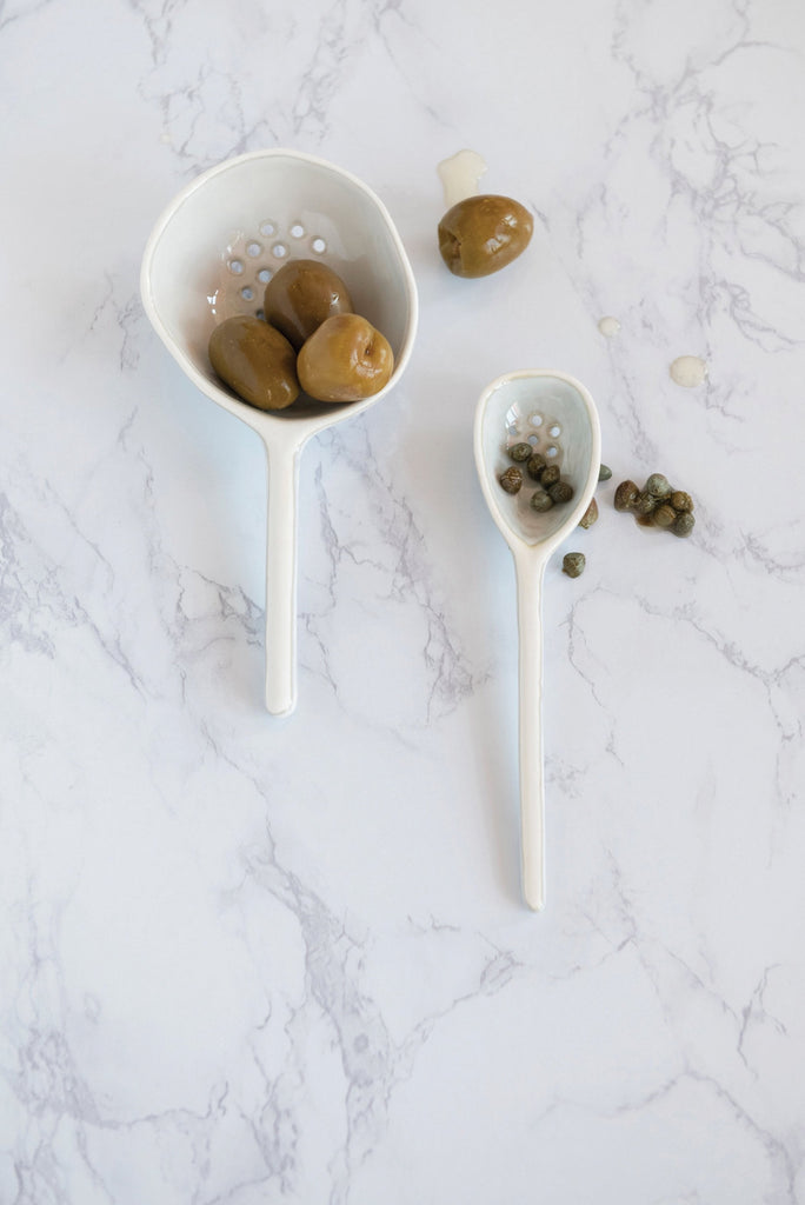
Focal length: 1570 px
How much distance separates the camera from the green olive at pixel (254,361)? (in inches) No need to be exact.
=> 16 inches or so.
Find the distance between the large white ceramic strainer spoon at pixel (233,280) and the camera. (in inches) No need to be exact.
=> Roughly 17 inches from the viewpoint.
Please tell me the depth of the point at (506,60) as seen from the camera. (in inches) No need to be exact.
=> Somewhere near 18 inches.
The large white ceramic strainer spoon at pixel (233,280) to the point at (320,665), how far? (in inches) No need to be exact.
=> Roughly 4 inches in a straight line.
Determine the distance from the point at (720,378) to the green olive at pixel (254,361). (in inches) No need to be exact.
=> Around 5 inches.
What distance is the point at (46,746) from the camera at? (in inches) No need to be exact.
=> I'd estimate 16 inches.
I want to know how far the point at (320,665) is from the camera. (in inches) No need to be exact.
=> About 17 inches.
